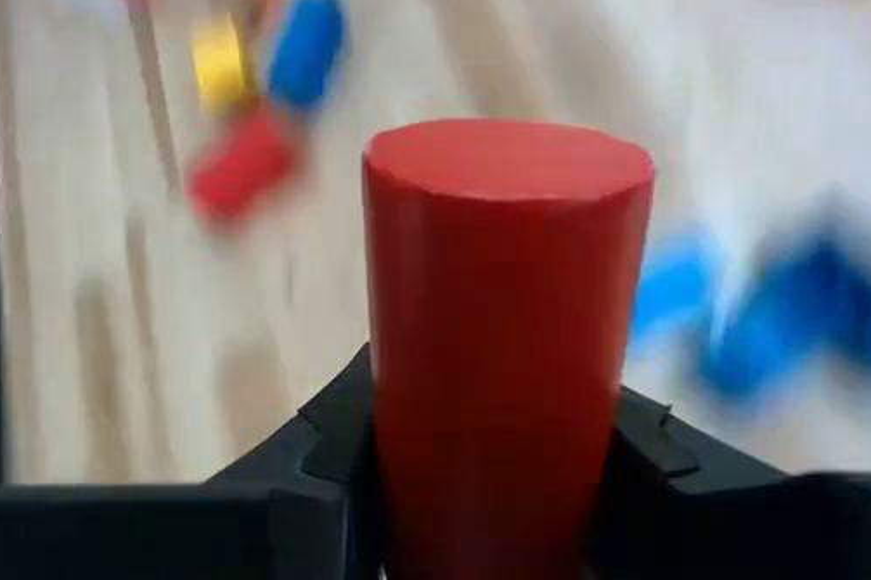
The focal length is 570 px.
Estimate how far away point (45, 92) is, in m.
0.397
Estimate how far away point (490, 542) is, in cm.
6.7
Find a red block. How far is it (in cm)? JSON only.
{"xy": [506, 331], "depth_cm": 5.6}
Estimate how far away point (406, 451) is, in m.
0.067
